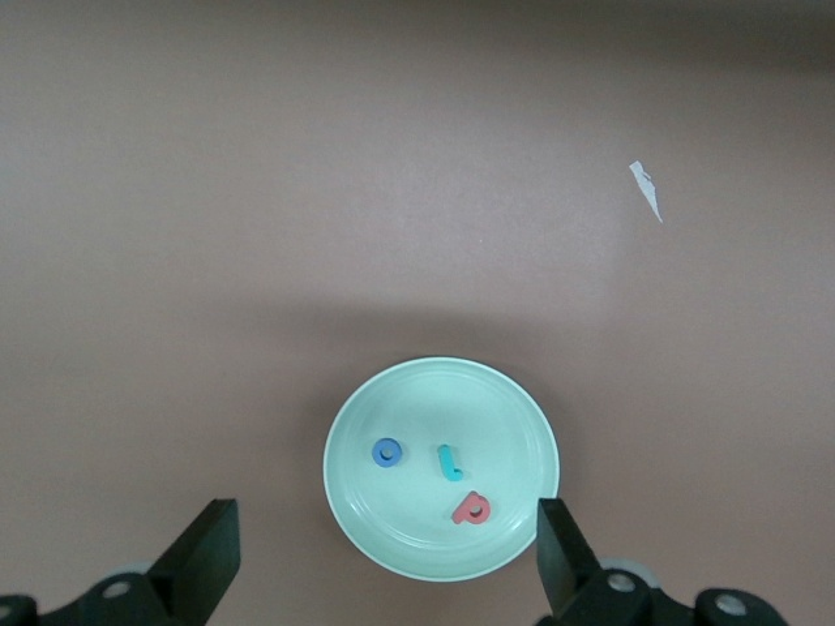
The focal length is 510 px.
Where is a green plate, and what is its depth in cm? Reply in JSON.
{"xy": [459, 404], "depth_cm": 43.7}
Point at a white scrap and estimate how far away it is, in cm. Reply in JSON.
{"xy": [645, 181], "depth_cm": 41.5}
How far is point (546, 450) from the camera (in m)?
0.424
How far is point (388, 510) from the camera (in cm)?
45.1
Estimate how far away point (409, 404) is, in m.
0.439
